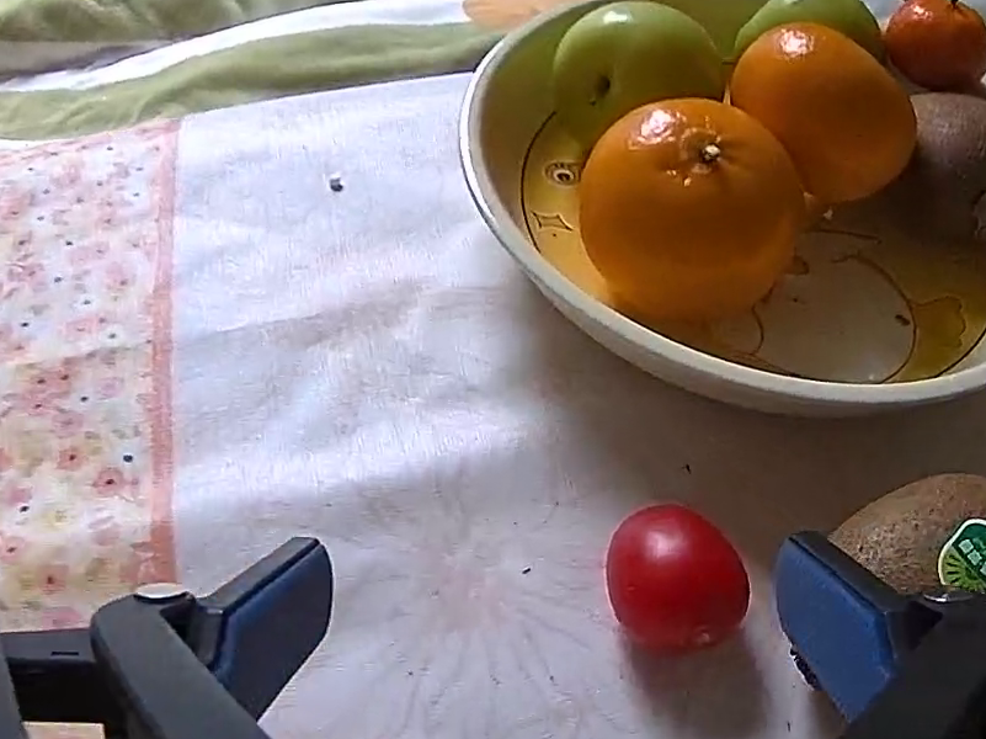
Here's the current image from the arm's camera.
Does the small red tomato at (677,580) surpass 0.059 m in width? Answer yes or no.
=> no
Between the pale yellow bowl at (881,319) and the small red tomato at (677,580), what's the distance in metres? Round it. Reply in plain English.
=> The distance separating the pale yellow bowl at (881,319) and the small red tomato at (677,580) is roughly 0.12 m.
